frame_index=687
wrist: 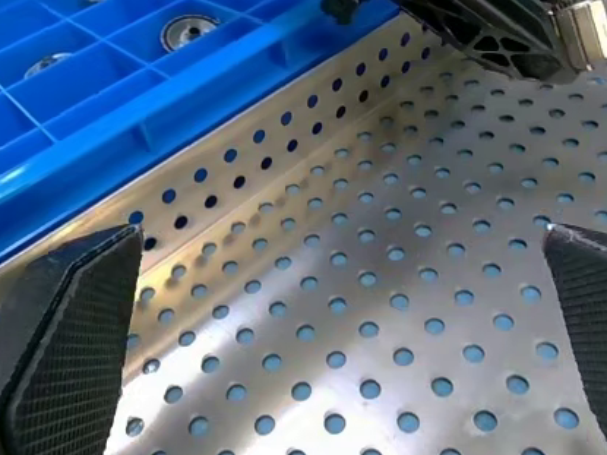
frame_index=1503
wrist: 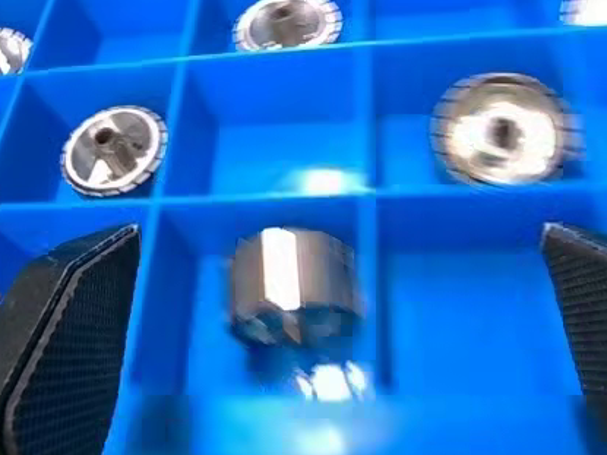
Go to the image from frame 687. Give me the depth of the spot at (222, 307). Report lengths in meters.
0.213
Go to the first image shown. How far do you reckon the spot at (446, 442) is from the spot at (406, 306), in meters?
0.047
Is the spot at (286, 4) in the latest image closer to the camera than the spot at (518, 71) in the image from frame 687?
yes
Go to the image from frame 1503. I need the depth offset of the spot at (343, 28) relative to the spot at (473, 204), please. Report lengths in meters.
0.061
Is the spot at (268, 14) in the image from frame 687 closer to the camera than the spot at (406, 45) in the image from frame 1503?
no
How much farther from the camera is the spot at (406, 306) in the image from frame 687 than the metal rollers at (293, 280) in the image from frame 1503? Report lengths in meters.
0.065
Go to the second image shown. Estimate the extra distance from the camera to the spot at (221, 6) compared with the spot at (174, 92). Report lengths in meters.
0.035
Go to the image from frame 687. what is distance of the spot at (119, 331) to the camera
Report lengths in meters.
0.091
